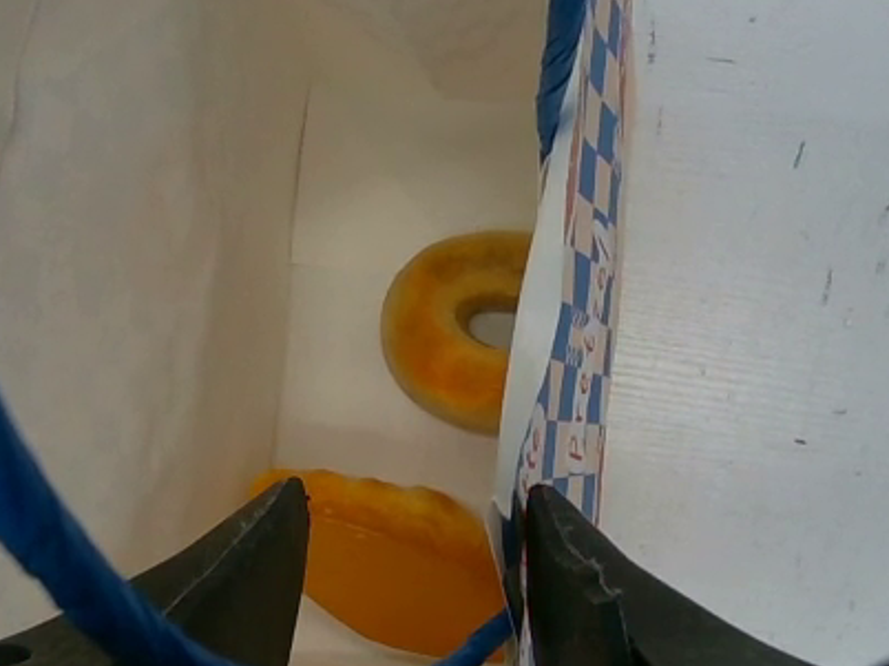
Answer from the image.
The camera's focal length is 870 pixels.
fingertips to the orange pastry at (401, 569) (metres) ... 0.217
